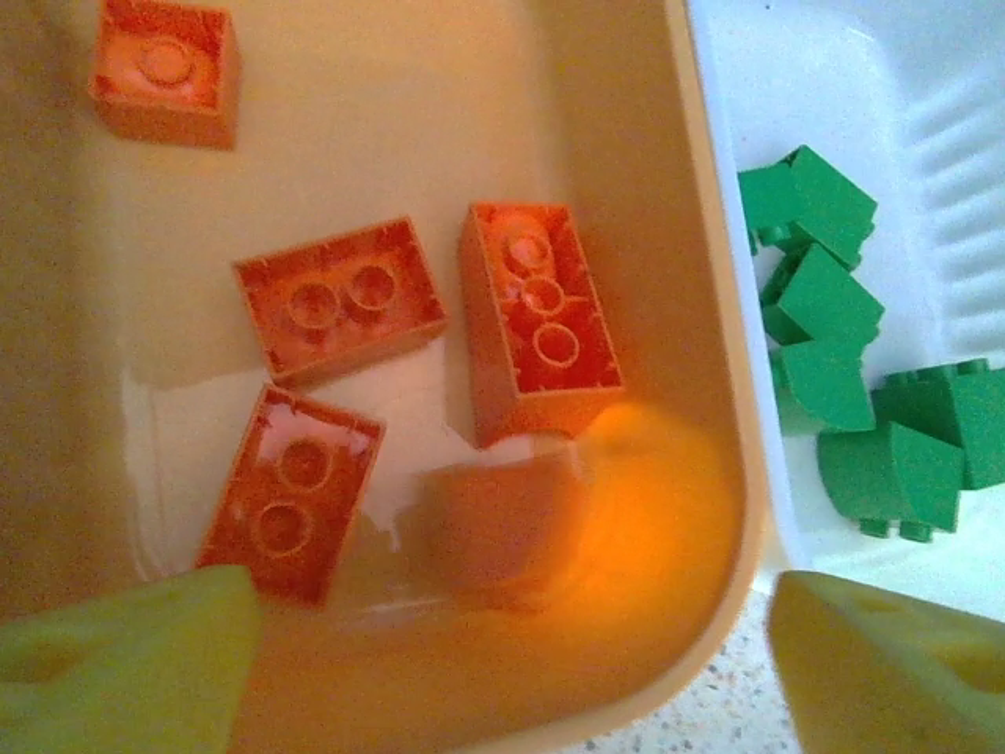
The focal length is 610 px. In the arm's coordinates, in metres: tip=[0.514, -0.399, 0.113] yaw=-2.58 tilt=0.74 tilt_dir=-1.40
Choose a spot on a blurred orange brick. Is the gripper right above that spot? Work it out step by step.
Blurred orange brick: pixel (503, 527)
Spot straight below the gripper: (411, 552)
Error right in the picture ≈ 0.025 m
Error up in the picture ≈ 0.007 m
Picture right, in the arm's axes = (cos(yaw), sin(yaw)) = (cos(-2.58), sin(-2.58)) = (-0.846, -0.533)
Picture up, in the arm's axes = (-sin(yaw), cos(yaw)) = (0.533, -0.846)
Move = error right × picture right + error up × picture up = 0.025 × (-0.846, -0.533) + 0.007 × (0.533, -0.846) = (-0.017, -0.019) m
New position = tip + move = (0.514, -0.399) + (-0.017, -0.019) = (0.497, -0.418) m
Distance to move = √((-0.017)² + (-0.019)²) = 0.025 m
Lined up (within 0.02 m)? 0.025 ≥ 0.02, so no
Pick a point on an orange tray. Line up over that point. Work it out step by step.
Orange tray: pixel (715, 377)
Spot straight below the gripper: (411, 552)
Error right in the picture ≈ 0.062 m
Error up in the picture ≈ 0.044 m
Picture right, in the arm's axes = (cos(yaw), sin(yaw)) = (cos(-2.58), sin(-2.58)) = (-0.846, -0.533)
Picture up, in the arm's axes = (-sin(yaw), cos(yaw)) = (0.533, -0.846)
Move = error right × picture right + error up × picture up = 0.062 × (-0.846, -0.533) + 0.044 × (0.533, -0.846) = (-0.029, -0.070) m
New position = tip + move = (0.514, -0.399) + (-0.029, -0.070) = (0.485, -0.469) m
Distance to move = √((-0.029)² + (-0.070)²) = 0.076 m
Lined up before the move (within 0.02 m)? 0.076 ≥ 0.02, so no
